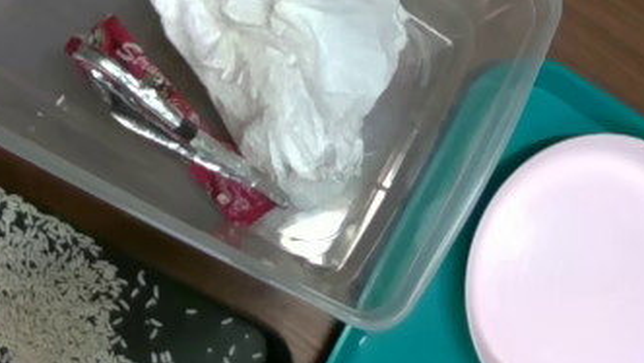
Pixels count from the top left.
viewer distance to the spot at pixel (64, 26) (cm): 34.5
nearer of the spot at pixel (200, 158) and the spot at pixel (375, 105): spot at pixel (200, 158)
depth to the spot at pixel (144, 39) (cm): 35.0
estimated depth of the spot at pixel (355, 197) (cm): 37.3
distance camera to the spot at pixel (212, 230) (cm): 35.0
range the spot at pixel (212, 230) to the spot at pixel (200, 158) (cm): 5.0
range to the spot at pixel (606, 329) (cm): 39.3
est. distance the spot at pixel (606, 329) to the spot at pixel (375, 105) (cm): 20.5
